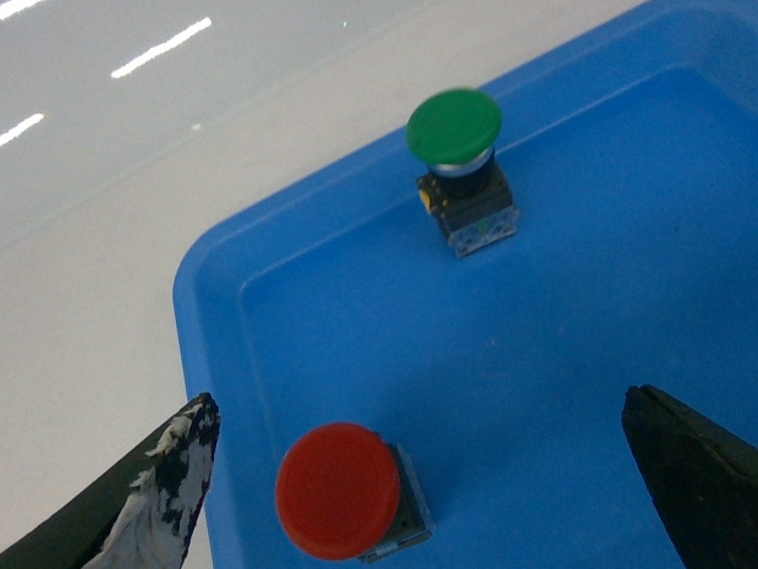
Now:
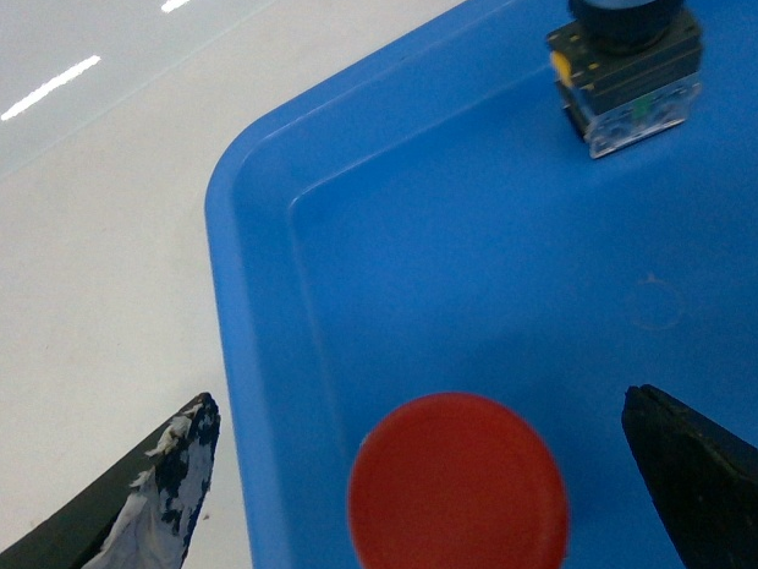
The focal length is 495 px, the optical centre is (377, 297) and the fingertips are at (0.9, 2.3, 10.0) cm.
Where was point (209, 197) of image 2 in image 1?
[177, 283]
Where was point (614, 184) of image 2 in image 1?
[472, 274]
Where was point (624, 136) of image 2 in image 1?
[476, 242]
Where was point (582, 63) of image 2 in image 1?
[437, 200]
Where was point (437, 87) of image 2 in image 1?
[346, 204]
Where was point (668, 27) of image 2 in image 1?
[488, 180]
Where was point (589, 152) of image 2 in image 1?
[455, 252]
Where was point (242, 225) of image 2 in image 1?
[203, 305]
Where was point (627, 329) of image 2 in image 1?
[479, 378]
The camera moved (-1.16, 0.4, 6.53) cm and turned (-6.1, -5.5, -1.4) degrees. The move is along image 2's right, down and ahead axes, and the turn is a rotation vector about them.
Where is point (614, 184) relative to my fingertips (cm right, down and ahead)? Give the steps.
In image 1: (472, 274)
Lens distortion: small
Corrected for the turn = (472, 274) rotated by (6.1, 5.5, 1.4) degrees = (525, 223)
Parallax in x = 525 − 614 = -89 px
Pixels from centre = 525 − 377 = 148 px
Depth = (focal length × move right − pixels from centre × move ahead) / parallax = (495 × (-1.16) − 148 × 6.53) / (-89) = (-574.2 − 966.44) / (-89) = -1540.64 / (-89) = 17.3 cm
Right of the camera = (x − centre x) × depth / focal length = (614 − 377) × 17.3 / 495 = 8.3 cm
Down from the camera = (y − centre y) × depth / focal length = (184 − 297) × 17.3 / 495 = -3.9 cm
From the fingertips = (right, down, depth) − fingertips = (8.3, -3.9, 17.3) − (0.9, 2.3, 10.0) = (7.4, -6.2, 7.3) cm
Is that point where the fingertips would close? no
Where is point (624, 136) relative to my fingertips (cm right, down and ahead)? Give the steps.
In image 1: (476, 242)
Lens distortion: small
Corrected for the turn = (476, 242) rotated by (6.1, 5.5, 1.4) degrees = (531, 189)
Parallax in x = 531 − 624 = -93 px
Pixels from centre = 531 − 377 = 154 px
Depth = (focal length × move right − pixels from centre × move ahead) / parallax = (495 × (-1.16) − 154 × 6.53) / (-93) = (-574.2 − 1005.62) / (-93) = -1579.82 / (-93) = 17.0 cm
Right of the camera = (x − centre x) × depth / focal length = (624 − 377) × 17.0 / 495 = 8.5 cm
Down from the camera = (y − centre y) × depth / focal length = (136 − 297) × 17.0 / 495 = -5.5 cm
From the fingertips = (right, down, depth) − fingertips = (8.5, -5.5, 17.0) − (0.9, 2.3, 10.0) = (7.6, -7.8, 7.0) cm
Is that point where the fingertips would close? no
